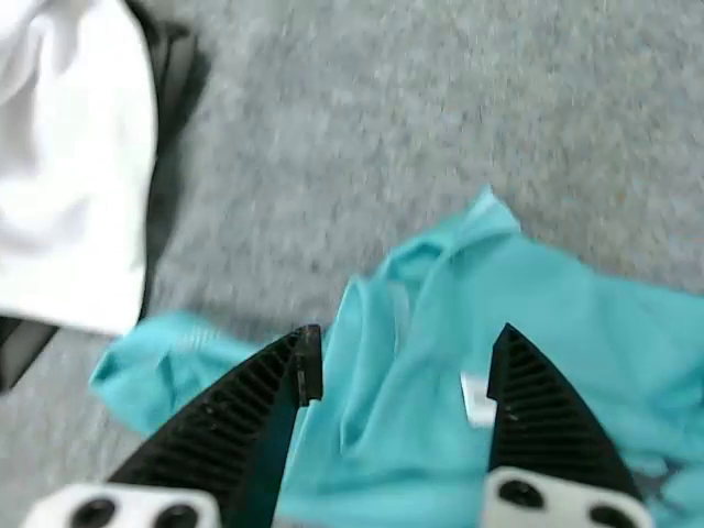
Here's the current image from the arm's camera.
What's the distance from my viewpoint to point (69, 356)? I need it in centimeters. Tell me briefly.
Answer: In camera coordinates, point (69, 356) has a depth of 18.2 centimeters.
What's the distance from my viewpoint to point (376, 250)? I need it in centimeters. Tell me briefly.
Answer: In camera coordinates, point (376, 250) has a depth of 19.0 centimeters.
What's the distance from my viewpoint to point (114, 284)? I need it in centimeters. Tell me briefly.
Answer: In camera coordinates, point (114, 284) has a depth of 17.5 centimeters.
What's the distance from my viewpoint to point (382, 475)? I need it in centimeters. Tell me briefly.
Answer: In camera coordinates, point (382, 475) has a depth of 18.7 centimeters.
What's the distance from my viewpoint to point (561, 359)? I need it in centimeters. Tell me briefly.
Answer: In camera coordinates, point (561, 359) has a depth of 18.5 centimeters.
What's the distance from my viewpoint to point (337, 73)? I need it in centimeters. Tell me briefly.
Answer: In camera coordinates, point (337, 73) has a depth of 19.1 centimeters.
